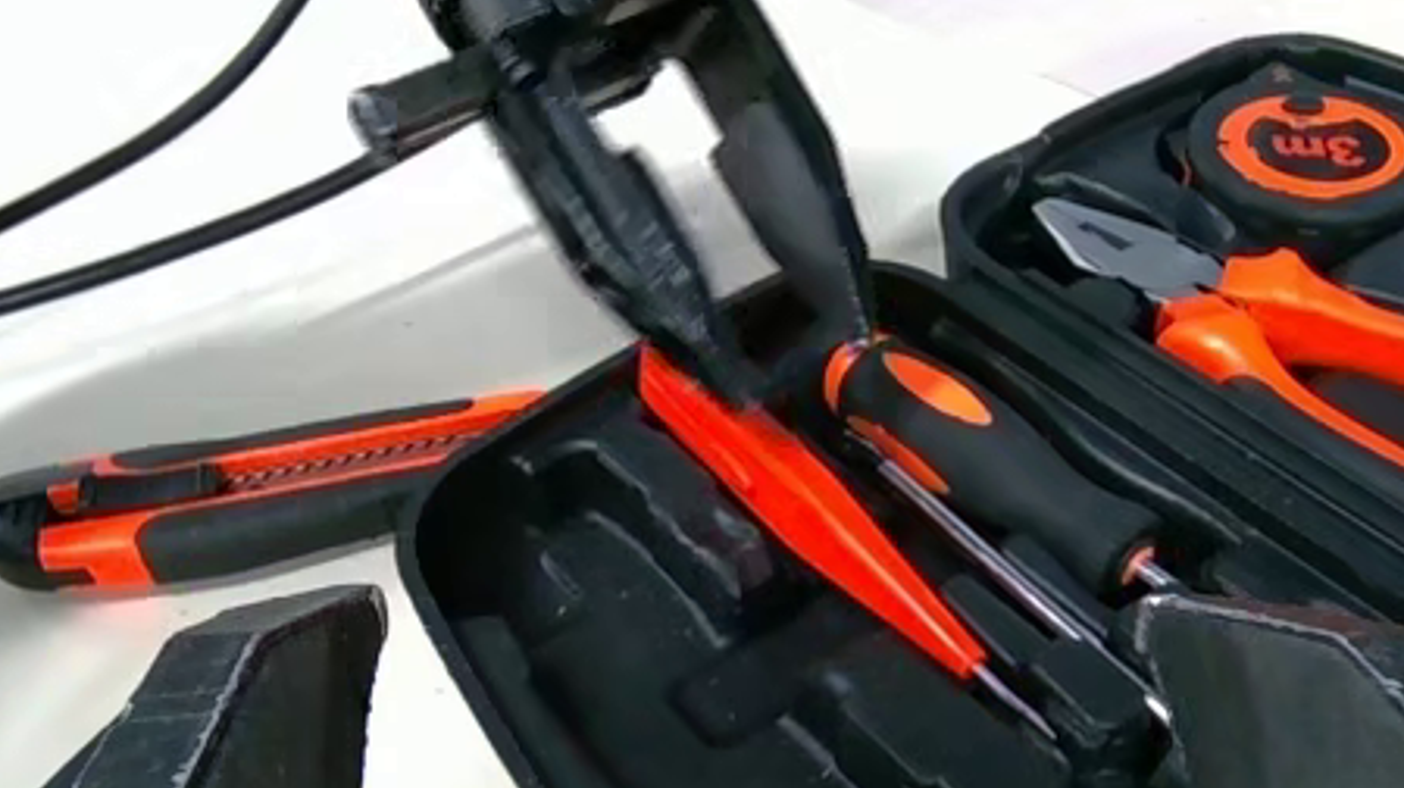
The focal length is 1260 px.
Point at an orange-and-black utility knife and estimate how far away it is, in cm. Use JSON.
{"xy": [201, 511], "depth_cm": 27.7}
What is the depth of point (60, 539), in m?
0.27
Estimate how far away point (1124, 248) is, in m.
0.28
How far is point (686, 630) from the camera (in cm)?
24.1
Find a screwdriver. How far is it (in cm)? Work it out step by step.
Location: (936, 423)
Edge pixels: (971, 517), (1030, 428)
Apparent size = √((1030 - 971)² + (517 - 428)²) = 107 px
Real size ≈ 2.2 cm
Depth = focal length · real size / apparent size = 1260 · 2.2 / 107 = 25.9 cm
